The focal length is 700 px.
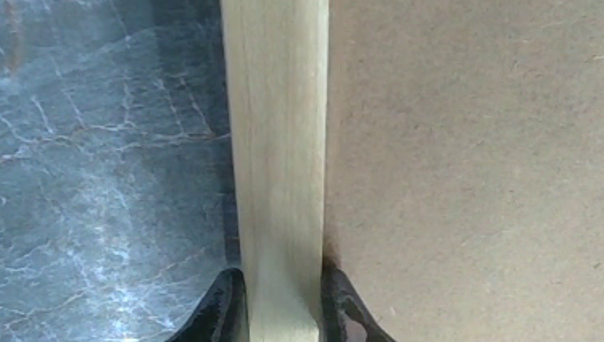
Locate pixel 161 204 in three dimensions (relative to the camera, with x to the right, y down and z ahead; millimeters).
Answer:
(-28, 7, 138)

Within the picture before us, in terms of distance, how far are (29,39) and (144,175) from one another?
0.033 metres

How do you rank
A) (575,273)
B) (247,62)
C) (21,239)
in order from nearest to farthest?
1. (247,62)
2. (21,239)
3. (575,273)

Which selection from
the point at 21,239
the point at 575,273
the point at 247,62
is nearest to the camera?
the point at 247,62

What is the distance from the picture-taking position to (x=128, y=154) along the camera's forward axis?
0.129 metres

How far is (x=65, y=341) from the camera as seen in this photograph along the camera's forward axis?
16.1cm

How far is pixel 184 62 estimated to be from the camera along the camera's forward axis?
0.389 ft

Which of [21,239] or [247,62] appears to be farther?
[21,239]

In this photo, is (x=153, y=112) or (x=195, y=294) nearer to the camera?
(x=153, y=112)

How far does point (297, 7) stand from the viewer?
0.360 feet

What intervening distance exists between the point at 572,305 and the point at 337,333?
8.8 cm

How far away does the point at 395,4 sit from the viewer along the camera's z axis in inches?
4.61

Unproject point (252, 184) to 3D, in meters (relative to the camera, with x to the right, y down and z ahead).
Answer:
(-0.009, 0.003, 0.128)

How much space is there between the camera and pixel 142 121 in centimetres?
12.5

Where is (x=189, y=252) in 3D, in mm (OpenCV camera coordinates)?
(-24, 17, 148)

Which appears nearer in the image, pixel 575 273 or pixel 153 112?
pixel 153 112

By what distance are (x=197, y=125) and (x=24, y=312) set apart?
64 mm

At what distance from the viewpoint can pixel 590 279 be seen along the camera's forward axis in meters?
0.164

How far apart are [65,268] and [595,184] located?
0.113m

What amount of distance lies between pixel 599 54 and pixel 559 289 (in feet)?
0.201

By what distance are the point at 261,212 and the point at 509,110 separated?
0.051 m

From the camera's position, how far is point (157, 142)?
0.421 feet

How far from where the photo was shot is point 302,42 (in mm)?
113
